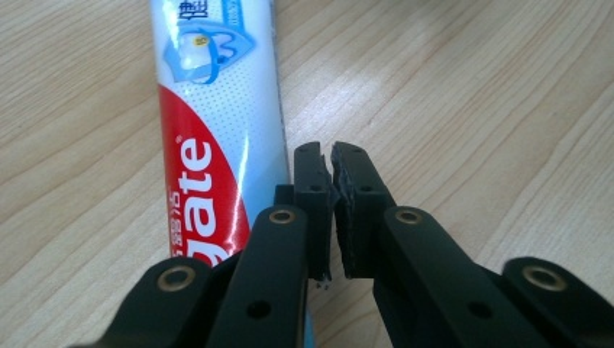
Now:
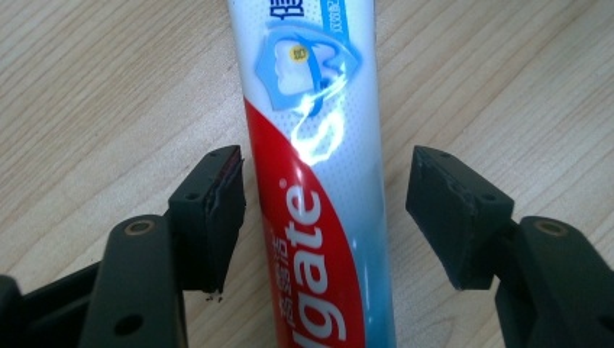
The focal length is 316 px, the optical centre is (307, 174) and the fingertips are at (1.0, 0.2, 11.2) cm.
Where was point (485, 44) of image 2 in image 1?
[381, 54]
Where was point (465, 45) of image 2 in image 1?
[363, 55]
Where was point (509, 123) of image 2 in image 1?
[409, 116]
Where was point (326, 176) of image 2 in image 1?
[218, 128]
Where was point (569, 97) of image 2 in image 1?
[459, 95]
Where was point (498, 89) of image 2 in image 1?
[396, 88]
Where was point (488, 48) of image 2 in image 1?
[384, 57]
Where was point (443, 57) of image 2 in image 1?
[345, 64]
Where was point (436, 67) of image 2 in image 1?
[339, 72]
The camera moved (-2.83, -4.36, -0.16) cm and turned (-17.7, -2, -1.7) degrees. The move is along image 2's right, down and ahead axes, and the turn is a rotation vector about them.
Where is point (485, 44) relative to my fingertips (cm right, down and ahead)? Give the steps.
Same point in image 1: (381, 54)
Lens distortion: small
Corrected for the turn = (381, 54) rotated by (17.7, 2, 1.7) degrees = (414, -76)
Shift in y = -76 − 44 = -120 px
Pixels from centre = -76 − 174 = -250 px
Depth = (focal length × move down − pixels from centre × move ahead) / shift = (316 × (-4.36) − (-250) × (-0.16)) / (-120) = (-1377.76 − 40) / (-120) = -1417.76 / (-120) = 11.8 cm
Right of the camera ≈ 6.8 cm
Down from the camera ≈ -4.9 cm
From the fingertips = (right, down, depth) − fingertips = (6.8, -4.9, 11.8) − (1.0, 0.2, 11.2) = (5.8, -5.1, 0.6) cm
If I closed now, would that point be between the fingertips? no
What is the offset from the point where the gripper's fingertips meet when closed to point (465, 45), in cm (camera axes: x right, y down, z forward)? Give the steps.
Same point in image 1: (363, 55)
Lens distortion: small
Corrected for the turn = (363, 55) rotated by (17.7, 2, 1.7) degrees = (392, -75)
Shift in y = -75 − 45 = -120 px
Pixels from centre = -75 − 174 = -249 px
Depth = (focal length × move down − pixels from centre × move ahead) / shift = (316 × (-4.36) − (-249) × (-0.16)) / (-120) = (-1377.76 − 39.84) / (-120) = -1417.6 / (-120) = 11.8 cm
Right of the camera = (x − centre x) × depth / focal length = (465 − 307) × 11.8 / 316 = 5.9 cm
Down from the camera = (y − centre y) × depth / focal length = (45 − 174) × 11.8 / 316 = -4.8 cm
From the fingertips = (right, down, depth) − fingertips = (5.9, -4.8, 11.8) − (1.0, 0.2, 11.2) = (4.9, -5.0, 0.6) cm
If I closed now, would that point be between the fingertips? no
